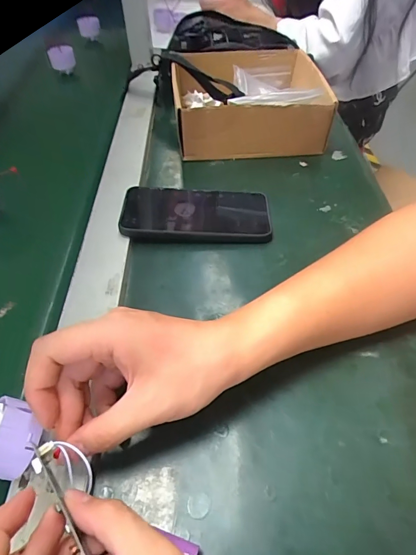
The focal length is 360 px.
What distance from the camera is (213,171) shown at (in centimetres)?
48.8

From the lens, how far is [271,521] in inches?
8.91

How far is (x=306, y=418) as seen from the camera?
26.8 cm

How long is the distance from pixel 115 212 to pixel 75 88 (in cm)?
38.3

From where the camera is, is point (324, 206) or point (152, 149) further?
point (152, 149)

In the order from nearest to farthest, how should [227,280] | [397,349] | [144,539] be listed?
[144,539]
[397,349]
[227,280]

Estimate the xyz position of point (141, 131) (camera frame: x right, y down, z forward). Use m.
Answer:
(-0.095, -0.208, 0.520)

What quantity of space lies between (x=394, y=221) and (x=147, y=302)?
0.761ft

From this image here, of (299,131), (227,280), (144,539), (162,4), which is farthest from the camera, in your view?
(162,4)

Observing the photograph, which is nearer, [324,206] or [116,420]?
[116,420]

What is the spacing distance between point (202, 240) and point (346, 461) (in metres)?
0.239

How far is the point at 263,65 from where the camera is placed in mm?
571

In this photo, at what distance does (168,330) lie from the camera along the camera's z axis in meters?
0.226

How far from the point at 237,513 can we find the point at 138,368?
0.366ft

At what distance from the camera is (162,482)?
23.8 cm

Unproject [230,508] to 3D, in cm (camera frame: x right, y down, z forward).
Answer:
(1.4, 14.6, 23.0)

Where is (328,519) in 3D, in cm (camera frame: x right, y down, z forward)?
(7.5, 15.1, 22.8)

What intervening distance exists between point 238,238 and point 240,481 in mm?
228

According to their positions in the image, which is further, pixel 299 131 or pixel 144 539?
pixel 299 131

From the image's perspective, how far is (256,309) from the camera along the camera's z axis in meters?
0.265

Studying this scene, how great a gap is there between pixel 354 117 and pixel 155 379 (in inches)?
35.37

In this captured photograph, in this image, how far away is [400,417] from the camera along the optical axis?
267 millimetres

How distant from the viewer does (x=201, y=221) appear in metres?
0.392
